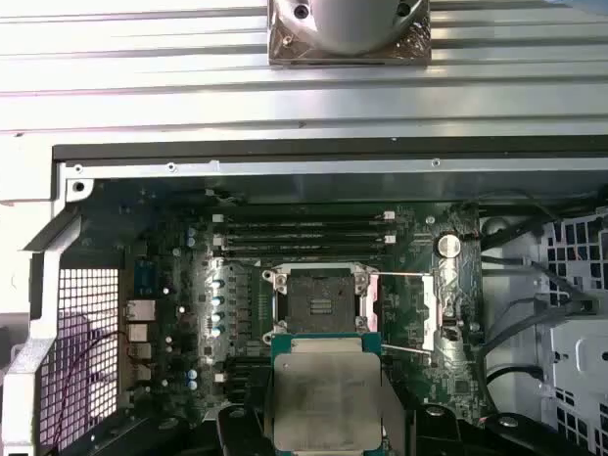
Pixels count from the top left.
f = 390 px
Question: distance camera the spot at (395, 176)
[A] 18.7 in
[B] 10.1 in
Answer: B

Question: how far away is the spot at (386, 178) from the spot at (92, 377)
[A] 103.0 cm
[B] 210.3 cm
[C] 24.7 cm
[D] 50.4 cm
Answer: C

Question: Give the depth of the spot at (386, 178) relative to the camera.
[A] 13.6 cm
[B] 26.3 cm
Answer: B

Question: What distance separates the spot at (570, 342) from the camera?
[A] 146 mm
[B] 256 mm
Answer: B

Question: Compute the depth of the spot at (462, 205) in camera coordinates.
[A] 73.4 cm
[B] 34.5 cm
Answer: B

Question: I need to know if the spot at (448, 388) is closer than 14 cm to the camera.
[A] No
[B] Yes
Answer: A

